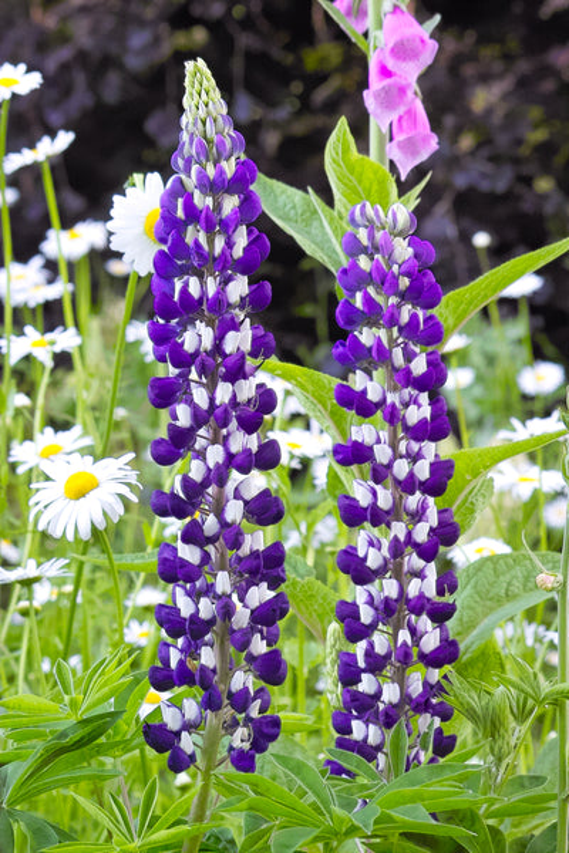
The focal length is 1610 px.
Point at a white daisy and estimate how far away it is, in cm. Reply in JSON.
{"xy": [81, 494], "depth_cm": 92.1}
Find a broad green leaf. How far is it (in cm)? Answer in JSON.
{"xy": [484, 464], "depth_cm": 86.5}
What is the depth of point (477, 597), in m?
0.902
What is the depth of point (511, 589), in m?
0.898
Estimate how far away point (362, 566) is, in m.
0.777
